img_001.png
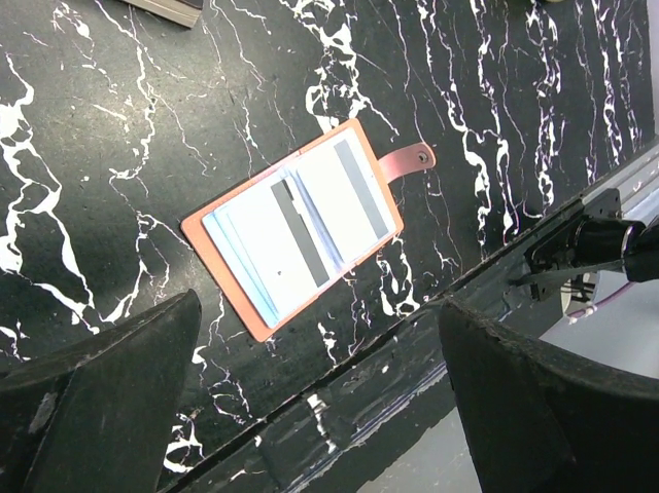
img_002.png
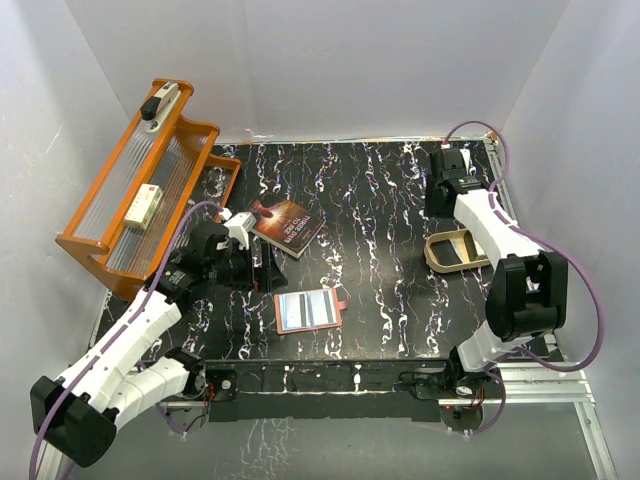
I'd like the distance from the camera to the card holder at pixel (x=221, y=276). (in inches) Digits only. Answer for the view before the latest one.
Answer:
10.8
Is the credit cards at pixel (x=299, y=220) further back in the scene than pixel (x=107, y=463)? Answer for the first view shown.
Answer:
yes
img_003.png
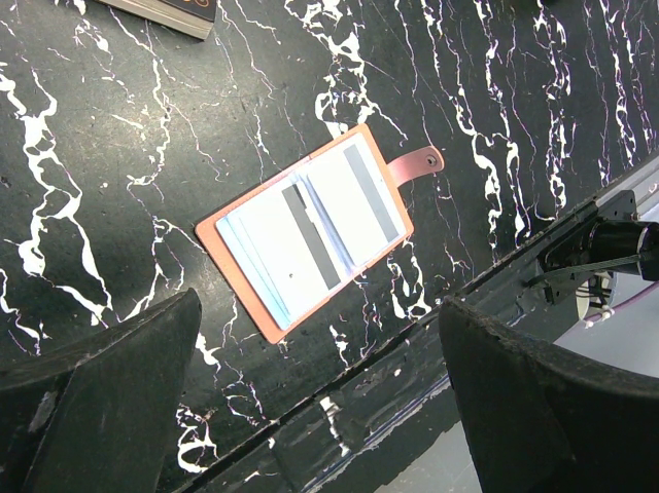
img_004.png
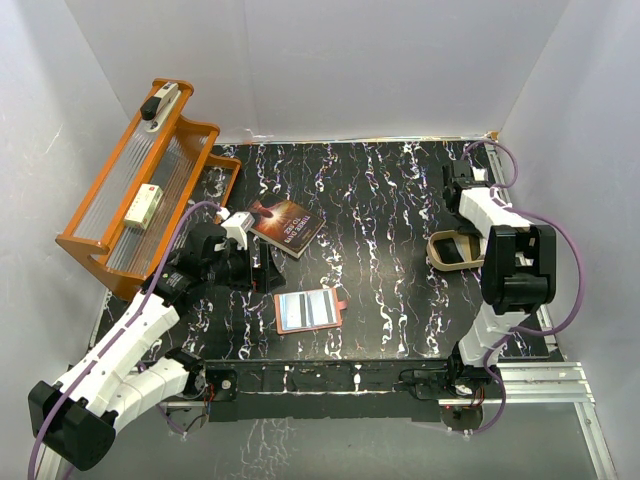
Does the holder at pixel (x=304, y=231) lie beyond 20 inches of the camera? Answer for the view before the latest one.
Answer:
no
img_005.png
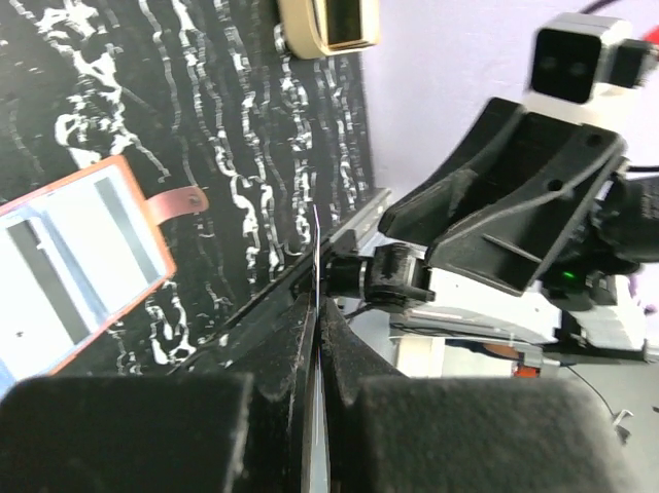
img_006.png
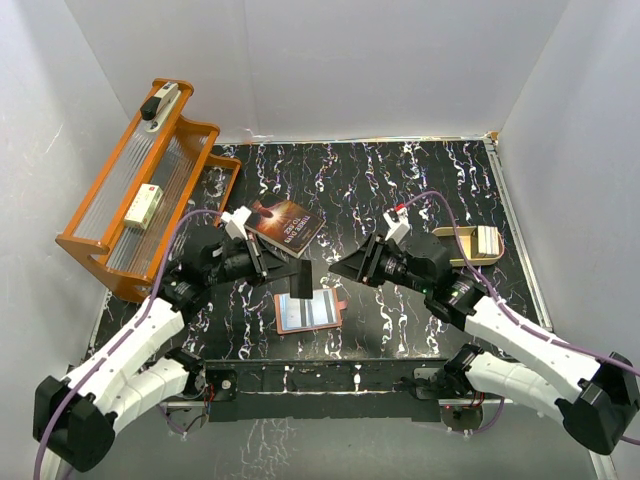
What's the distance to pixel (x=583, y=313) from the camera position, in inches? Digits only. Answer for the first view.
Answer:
21.0
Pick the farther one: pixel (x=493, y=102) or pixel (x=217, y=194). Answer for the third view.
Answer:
pixel (x=493, y=102)
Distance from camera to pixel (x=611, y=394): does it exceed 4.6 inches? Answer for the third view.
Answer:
no
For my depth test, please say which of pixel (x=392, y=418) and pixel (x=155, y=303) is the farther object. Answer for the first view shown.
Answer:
pixel (x=392, y=418)
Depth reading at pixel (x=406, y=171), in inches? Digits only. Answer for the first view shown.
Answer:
13.1
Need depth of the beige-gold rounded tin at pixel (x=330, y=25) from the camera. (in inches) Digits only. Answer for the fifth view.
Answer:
21.4
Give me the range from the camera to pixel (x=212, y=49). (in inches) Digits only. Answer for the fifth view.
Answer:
14.5
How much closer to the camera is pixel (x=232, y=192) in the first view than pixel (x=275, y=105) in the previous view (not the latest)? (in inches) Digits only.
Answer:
7.4
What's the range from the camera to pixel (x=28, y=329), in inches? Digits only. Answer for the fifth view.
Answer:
9.2
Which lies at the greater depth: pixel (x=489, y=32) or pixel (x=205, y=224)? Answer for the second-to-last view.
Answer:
pixel (x=489, y=32)
